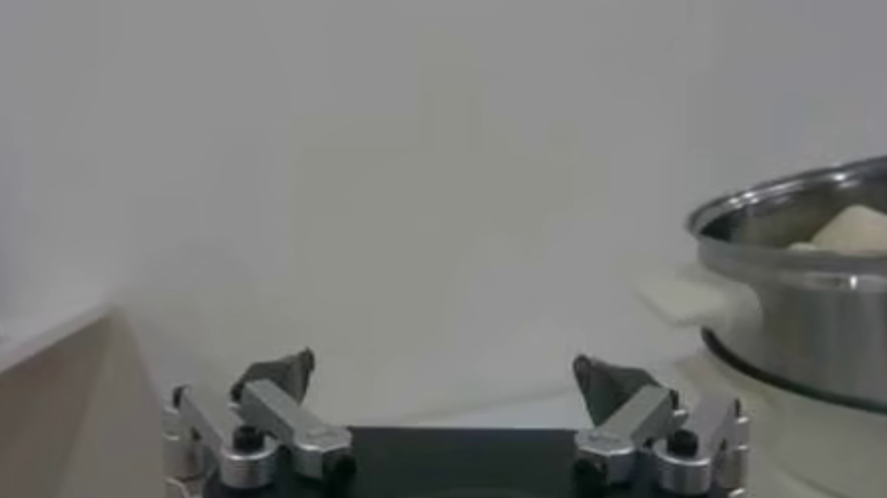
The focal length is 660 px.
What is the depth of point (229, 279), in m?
0.776
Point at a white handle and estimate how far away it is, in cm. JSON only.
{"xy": [691, 297], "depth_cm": 36.4}
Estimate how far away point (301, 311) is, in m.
0.770
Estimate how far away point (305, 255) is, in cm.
76.2
